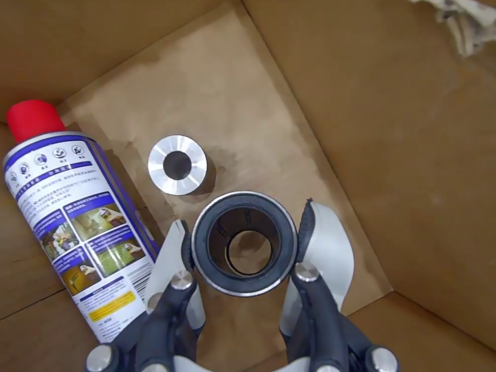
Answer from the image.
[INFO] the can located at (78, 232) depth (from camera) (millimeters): 139
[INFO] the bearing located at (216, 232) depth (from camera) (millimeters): 119
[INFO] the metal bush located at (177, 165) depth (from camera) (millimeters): 155
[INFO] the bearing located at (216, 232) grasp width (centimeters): 4.9
